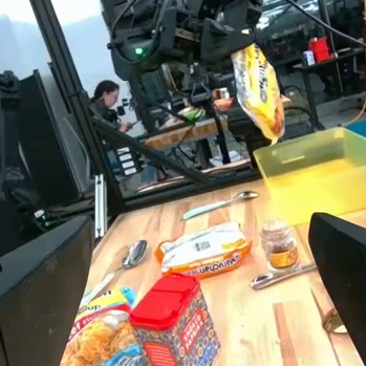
Prompt: The yellow food packet @ (256, 88) sits on which side of the fingers, left or right?
Response: right

Prompt: How far ahead of the fingertips is the yellow food packet @ (256, 88), measured along the gripper's pointing direction?
Response: about 0.409m

